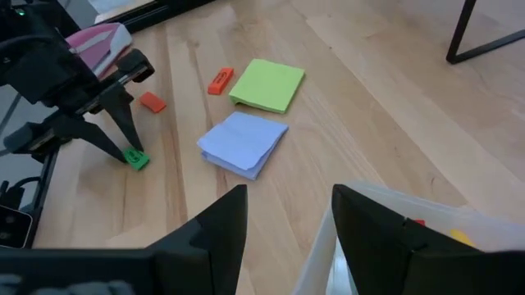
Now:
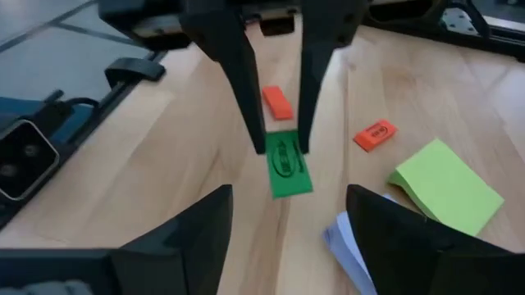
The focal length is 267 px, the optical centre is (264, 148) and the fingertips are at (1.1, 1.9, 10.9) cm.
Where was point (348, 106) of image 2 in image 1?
[200, 73]
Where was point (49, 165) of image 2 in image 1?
[29, 224]
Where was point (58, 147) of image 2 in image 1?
[30, 212]
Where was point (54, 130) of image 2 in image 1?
[19, 203]
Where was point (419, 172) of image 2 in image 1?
[246, 87]
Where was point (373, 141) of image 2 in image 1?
[218, 85]
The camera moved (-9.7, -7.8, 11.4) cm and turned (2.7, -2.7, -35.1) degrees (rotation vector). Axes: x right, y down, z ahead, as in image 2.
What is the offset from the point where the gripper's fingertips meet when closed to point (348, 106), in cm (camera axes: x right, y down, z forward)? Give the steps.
Same point in image 1: (200, 73)
Lens distortion: small
Corrected for the turn = (200, 73) rotated by (-2.7, 2.7, 35.1) degrees = (263, 67)
Disparity in x = 263 - 348 = -85 px
Pixels from centre = 263 - 264 = -1 px
Depth = (focal length × move right - pixels from centre × move ahead) / disparity = (267 × (-9.7) - (-1) × 11.4) / (-85) = (-2589.9 - (-11.4)) / (-85) = -2578.5 / (-85) = 30.3 cm
Right of the camera = (x - centre x) × depth / focal length = (348 - 264) × 30.3 / 267 = 9.5 cm
Down from the camera = (y - centre y) × depth / focal length = (106 - 148) × 30.3 / 267 = -4.8 cm
From the fingertips = (right, down, depth) - fingertips = (9.5, -4.8, 30.3) - (1.1, 1.9, 10.9) = (8.4, -6.7, 19.4) cm
Between the fingers? no
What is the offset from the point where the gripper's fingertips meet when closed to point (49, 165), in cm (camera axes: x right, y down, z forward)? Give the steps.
Same point in image 1: (29, 224)
Lens distortion: small
Corrected for the turn = (29, 224) rotated by (-2.7, 2.7, 35.1) degrees = (45, 93)
Disparity in y = 93 - 165 = -72 px
Pixels from centre = 93 - 148 = -55 px
Depth = (focal length × move down - pixels from centre × move ahead) / disparity = (267 × (-7.8) - (-55) × 11.4) / (-72) = (-2082.6 - (-627)) / (-72) = -1455.6 / (-72) = 20.2 cm
Right of the camera ≈ -16.5 cm
Down from the camera ≈ 1.3 cm
From the fingertips = (right, down, depth) - fingertips = (-16.5, 1.3, 20.2) - (1.1, 1.9, 10.9) = (-17.6, -0.6, 9.3) cm
Between the fingers? no
